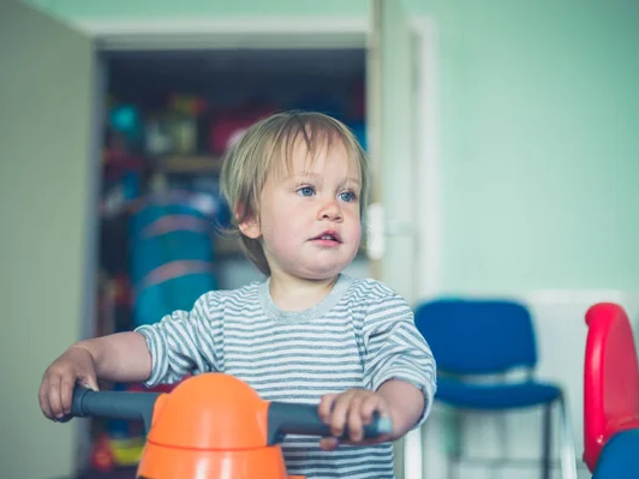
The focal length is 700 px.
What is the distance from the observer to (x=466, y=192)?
9.70ft

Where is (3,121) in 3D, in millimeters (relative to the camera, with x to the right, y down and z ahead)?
(-1130, -420, 2498)

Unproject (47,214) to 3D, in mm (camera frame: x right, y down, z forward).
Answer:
(-1066, -99, 2740)

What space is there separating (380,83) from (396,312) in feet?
4.34

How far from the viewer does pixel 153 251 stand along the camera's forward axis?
3246 mm

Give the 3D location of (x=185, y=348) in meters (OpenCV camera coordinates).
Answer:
(-0.17, 0.14, 0.88)

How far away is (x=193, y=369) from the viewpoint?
907 millimetres

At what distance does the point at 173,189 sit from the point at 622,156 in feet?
7.82

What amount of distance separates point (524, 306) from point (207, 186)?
6.50ft

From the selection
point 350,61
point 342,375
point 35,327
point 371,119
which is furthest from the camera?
point 350,61

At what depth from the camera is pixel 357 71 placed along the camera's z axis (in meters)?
4.01

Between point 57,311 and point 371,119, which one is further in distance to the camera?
point 57,311

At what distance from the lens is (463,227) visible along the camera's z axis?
9.67 ft

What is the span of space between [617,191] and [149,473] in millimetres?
2719

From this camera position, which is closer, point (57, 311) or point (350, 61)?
point (57, 311)

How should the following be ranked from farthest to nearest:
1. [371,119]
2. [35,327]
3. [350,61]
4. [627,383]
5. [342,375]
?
[350,61] > [35,327] > [371,119] > [627,383] > [342,375]

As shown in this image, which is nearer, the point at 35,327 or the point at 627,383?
the point at 627,383

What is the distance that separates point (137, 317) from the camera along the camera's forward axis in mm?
3225

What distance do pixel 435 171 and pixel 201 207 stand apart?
1344 millimetres

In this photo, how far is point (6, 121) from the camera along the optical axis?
8.27 ft

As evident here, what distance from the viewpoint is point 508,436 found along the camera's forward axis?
285 centimetres

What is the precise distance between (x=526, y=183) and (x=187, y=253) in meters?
1.57

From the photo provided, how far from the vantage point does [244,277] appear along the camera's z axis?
3.96 meters
